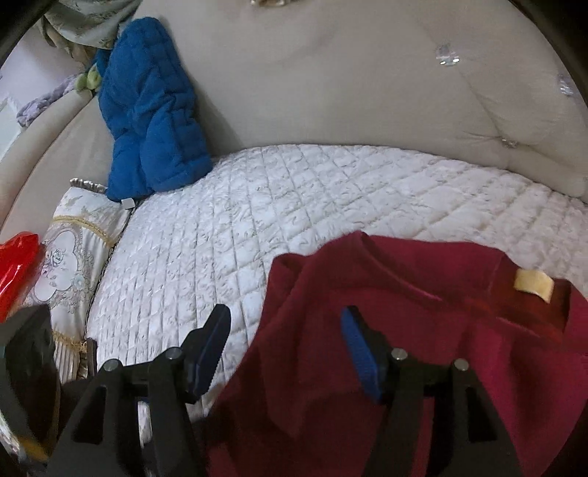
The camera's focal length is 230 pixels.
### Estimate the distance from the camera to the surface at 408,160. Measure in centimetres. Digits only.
22.5

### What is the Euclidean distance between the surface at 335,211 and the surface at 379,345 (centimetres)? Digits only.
17.0

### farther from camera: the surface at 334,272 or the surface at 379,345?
surface at 334,272

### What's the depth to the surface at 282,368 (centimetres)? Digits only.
12.6

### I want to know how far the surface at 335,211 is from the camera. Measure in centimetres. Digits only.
22.8

